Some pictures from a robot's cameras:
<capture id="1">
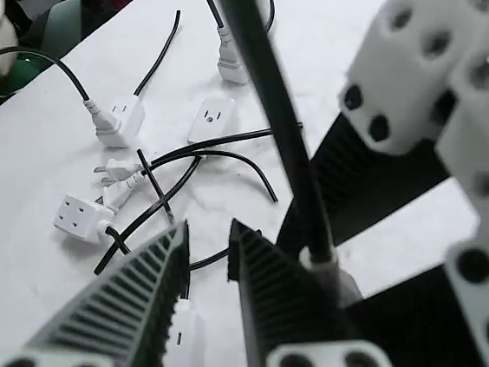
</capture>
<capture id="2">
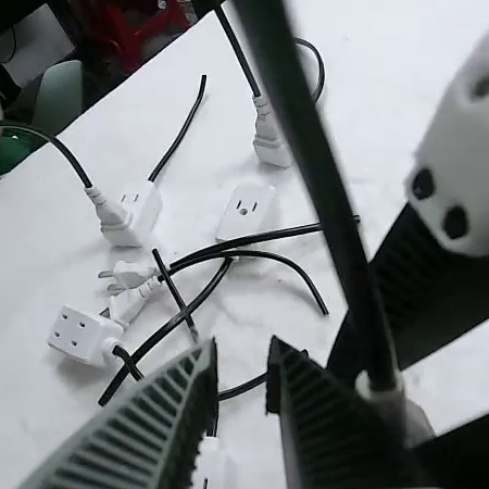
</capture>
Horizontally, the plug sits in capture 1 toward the left.
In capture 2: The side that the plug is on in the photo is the left.
